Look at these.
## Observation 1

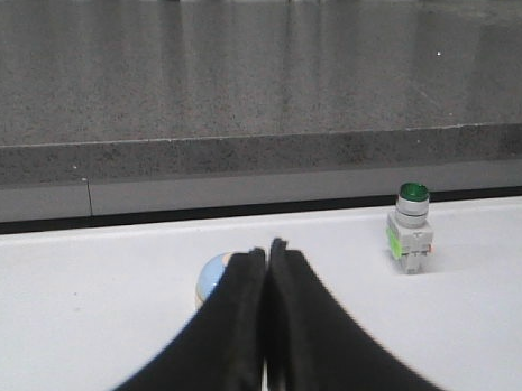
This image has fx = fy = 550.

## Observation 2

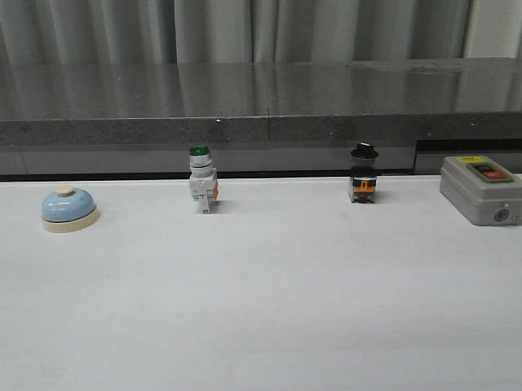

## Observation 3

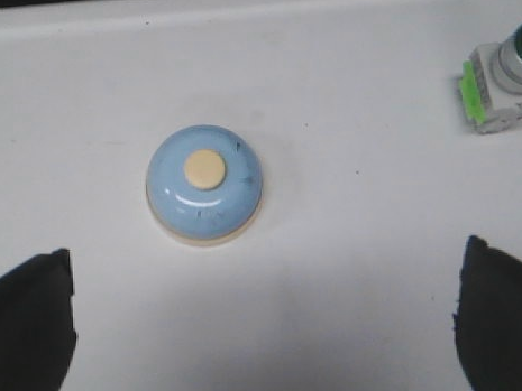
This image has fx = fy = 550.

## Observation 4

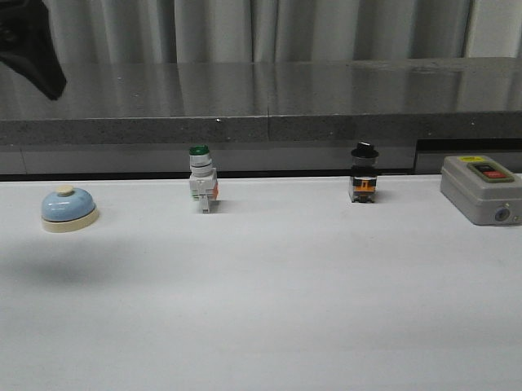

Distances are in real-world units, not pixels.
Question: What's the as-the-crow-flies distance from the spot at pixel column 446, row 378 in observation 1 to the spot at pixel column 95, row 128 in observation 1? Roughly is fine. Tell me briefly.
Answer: Around 373 mm, point to point.

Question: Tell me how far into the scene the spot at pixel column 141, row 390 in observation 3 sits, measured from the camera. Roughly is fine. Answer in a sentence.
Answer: It's about 280 mm away.

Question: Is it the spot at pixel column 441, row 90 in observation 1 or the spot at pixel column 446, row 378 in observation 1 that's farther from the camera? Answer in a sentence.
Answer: The spot at pixel column 441, row 90 in observation 1 is the more distant one.

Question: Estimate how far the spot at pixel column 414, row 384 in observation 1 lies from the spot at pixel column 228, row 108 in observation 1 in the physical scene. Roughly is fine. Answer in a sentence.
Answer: It's about 532 mm.

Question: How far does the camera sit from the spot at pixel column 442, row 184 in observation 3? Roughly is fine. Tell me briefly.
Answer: 314 mm, roughly.

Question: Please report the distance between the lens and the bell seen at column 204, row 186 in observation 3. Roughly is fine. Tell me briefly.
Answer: Approximately 266 mm.

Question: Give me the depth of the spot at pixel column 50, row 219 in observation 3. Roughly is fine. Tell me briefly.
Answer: 296 mm from the camera.

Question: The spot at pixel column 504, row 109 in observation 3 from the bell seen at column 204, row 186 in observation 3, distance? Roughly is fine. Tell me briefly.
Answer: ~158 mm

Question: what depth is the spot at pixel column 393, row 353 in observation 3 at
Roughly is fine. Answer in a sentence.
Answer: The spot at pixel column 393, row 353 in observation 3 sits about 291 mm away.

